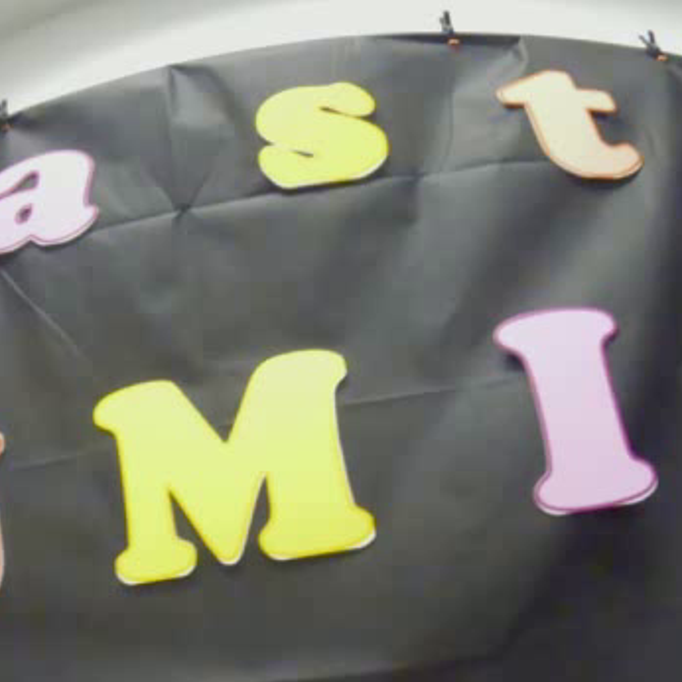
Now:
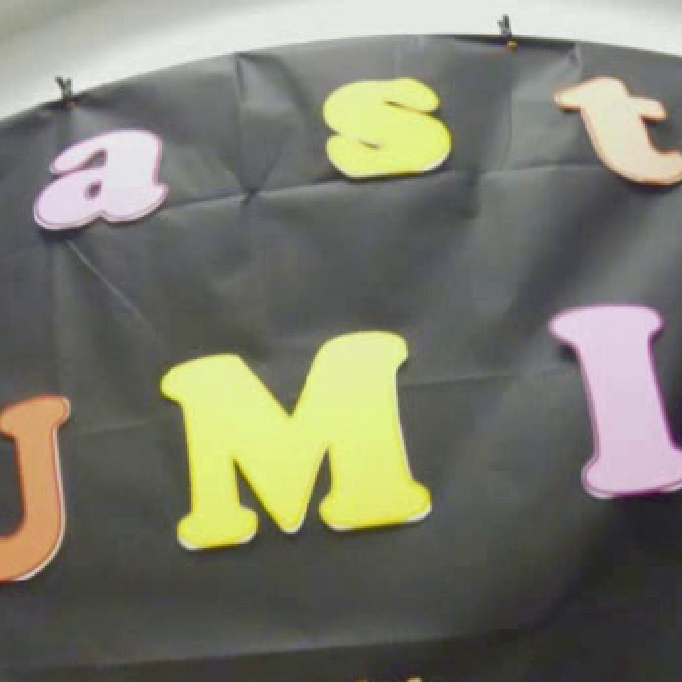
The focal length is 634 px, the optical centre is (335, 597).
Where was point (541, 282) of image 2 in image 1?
[485, 289]
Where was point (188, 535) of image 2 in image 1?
[126, 570]
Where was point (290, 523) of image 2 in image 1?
[229, 554]
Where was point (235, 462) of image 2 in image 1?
[171, 492]
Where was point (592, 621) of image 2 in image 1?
[551, 646]
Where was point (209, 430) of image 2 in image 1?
[144, 460]
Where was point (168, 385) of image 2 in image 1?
[101, 414]
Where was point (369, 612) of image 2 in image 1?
[315, 644]
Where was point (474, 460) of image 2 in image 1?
[419, 480]
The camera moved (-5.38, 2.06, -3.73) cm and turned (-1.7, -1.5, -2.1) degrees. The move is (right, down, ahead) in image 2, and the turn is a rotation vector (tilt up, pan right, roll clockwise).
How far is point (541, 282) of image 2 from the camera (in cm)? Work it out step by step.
Match in image 1: (485, 289)
Lens distortion: too large to triangulate
Depth by eye ≈ 77.8 cm
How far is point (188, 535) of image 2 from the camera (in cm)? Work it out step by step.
Match in image 1: (126, 570)
Lens distortion: too large to triangulate
Depth by eye ≈ 88.1 cm
